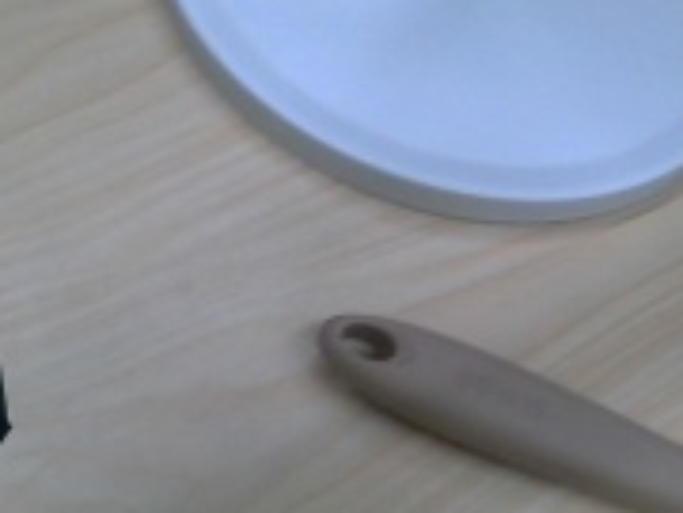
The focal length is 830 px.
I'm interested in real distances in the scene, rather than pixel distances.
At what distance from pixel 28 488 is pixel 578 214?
0.546 feet

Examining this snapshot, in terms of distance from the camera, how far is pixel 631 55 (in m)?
0.271

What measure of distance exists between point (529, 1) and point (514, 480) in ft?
0.516

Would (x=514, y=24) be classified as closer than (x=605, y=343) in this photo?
No

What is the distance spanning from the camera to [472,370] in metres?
0.200

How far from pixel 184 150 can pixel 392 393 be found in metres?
0.092

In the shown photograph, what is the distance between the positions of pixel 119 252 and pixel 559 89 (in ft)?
0.467

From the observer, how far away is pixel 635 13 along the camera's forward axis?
281 millimetres

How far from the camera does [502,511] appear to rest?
20.1cm

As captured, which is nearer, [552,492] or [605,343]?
[552,492]

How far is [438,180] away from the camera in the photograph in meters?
0.232

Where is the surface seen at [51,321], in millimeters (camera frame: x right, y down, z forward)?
(-72, 16, 203)

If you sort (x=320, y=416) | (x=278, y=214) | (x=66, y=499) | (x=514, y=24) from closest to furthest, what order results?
1. (x=66, y=499)
2. (x=320, y=416)
3. (x=278, y=214)
4. (x=514, y=24)

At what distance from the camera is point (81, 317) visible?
0.672 feet

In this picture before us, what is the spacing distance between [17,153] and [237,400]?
0.091 m

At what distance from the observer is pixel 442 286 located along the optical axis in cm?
22.8

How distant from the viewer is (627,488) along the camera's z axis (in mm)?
199

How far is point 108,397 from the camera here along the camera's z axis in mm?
197

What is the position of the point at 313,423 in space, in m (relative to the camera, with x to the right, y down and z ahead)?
(-0.007, 0.041, 0.203)

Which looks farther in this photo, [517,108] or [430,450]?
[517,108]

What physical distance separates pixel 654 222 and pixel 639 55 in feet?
0.193

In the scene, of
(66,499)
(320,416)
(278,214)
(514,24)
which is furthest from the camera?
(514,24)

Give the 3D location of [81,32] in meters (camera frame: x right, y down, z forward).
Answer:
(-0.078, -0.067, 0.247)
